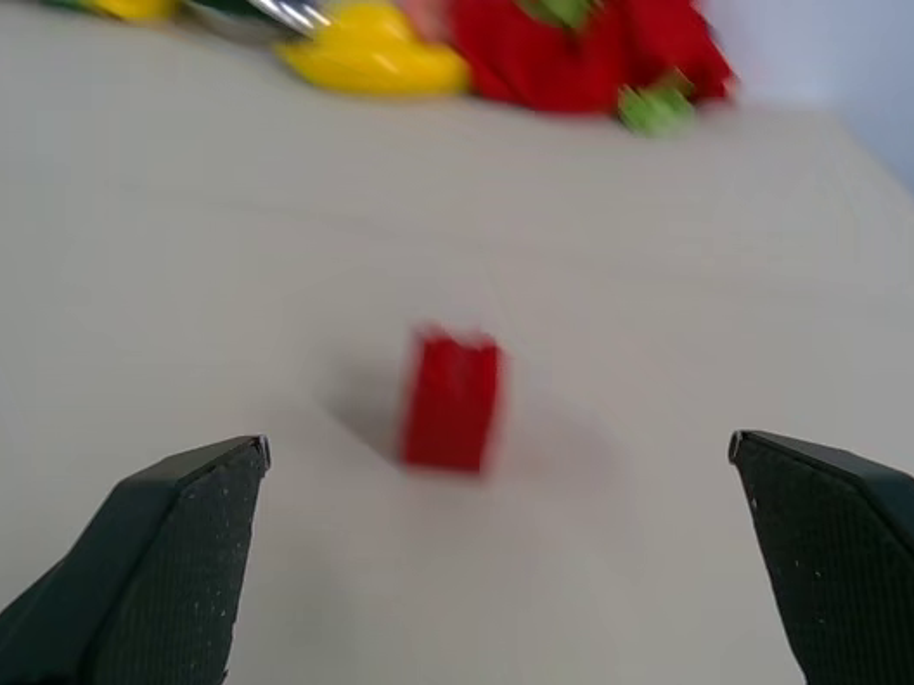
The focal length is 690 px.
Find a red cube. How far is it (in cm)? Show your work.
Position in the image: (452, 402)
Edges: (441, 468), (461, 335)
Size in the image = sqrt((461 - 441)^2 + (468 - 335)^2) = 134 px
Real size: about 4.4 cm
Distance = focal length * real size / size in the image = 690 * 4.4 / 134 = 22.7 cm
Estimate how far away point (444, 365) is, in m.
0.209
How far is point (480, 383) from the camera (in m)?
0.210
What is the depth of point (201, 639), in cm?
7.8
